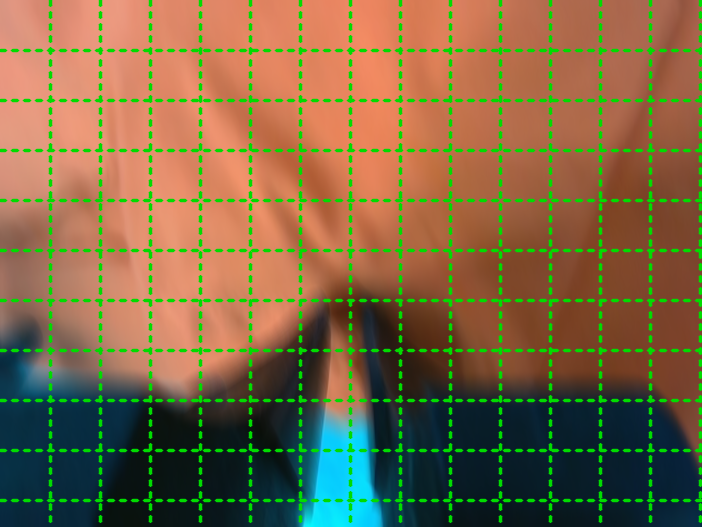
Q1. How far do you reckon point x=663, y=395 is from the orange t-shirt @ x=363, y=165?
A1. Just about 9.8cm.

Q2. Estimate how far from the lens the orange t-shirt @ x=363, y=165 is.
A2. Close to 12.0cm.

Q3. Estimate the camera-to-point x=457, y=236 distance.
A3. 11.4cm.

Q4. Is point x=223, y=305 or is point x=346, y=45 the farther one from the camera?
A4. Point x=223, y=305, I'd say.

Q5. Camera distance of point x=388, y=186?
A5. Maybe 11.8cm.

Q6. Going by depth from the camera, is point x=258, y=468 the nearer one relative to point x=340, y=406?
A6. yes

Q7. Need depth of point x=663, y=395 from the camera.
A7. Somewhere near 10.8cm.

